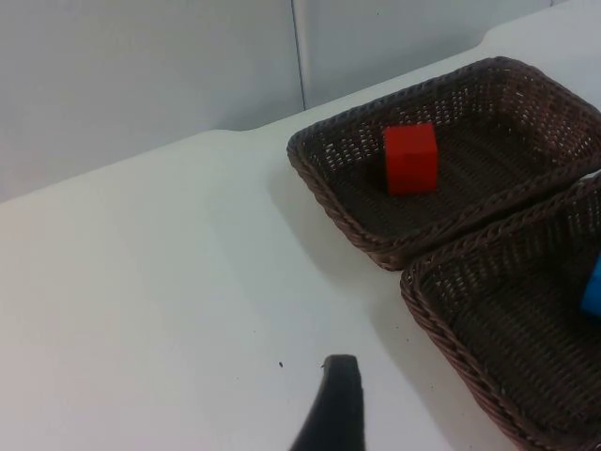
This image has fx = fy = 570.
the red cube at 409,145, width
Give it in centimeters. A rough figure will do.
About 5 centimeters.

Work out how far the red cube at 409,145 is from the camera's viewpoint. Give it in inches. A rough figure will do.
About 22 inches.

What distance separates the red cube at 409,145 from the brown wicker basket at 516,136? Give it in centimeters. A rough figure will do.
About 15 centimeters.

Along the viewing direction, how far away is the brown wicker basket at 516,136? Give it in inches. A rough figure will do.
About 25 inches.

